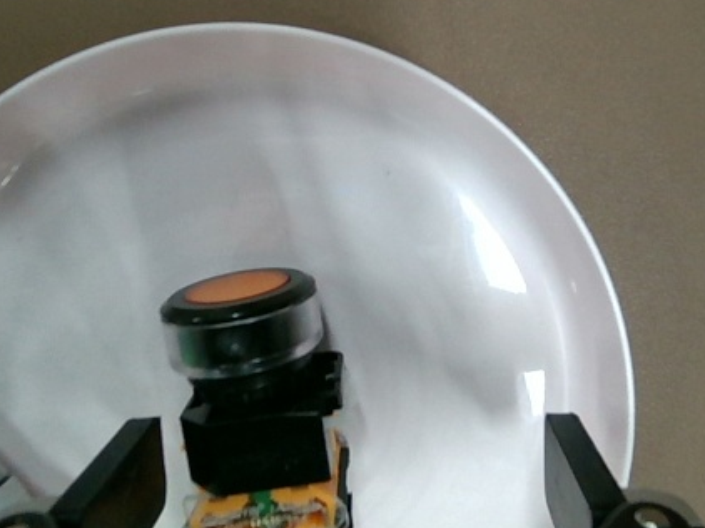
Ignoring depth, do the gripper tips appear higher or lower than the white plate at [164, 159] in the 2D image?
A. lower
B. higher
A. lower

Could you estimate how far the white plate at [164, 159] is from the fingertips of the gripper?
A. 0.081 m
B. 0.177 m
A. 0.081 m

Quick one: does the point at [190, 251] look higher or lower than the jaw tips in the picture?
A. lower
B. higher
B. higher

